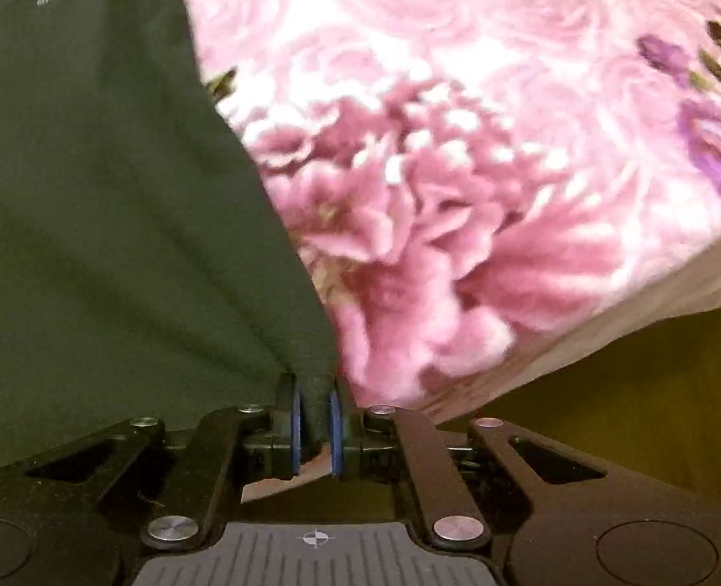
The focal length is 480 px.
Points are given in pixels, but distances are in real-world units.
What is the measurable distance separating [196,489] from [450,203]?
0.720 ft

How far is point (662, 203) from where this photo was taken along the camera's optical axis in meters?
0.262

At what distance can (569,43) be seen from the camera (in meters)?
0.306

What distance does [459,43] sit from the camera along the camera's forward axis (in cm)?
29.6

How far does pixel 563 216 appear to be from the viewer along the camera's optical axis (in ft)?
0.840

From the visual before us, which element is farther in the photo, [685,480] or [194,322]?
[685,480]

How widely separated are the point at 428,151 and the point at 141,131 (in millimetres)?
155

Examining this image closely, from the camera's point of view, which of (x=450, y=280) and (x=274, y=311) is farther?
(x=450, y=280)

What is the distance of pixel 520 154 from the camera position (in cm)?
26.8

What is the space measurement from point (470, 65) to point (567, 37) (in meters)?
0.098

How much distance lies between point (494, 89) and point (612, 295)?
147 millimetres

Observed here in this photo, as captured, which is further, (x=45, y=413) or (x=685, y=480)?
(x=685, y=480)

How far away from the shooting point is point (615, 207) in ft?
0.854

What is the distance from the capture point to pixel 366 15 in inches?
11.82

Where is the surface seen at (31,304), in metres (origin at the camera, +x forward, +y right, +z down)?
(0.176, -0.142, 0.007)

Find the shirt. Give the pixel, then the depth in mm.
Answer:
(11,197), 189 mm

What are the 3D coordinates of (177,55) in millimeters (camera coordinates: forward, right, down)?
(266, -115, -151)

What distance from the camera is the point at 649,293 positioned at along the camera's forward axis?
260 millimetres
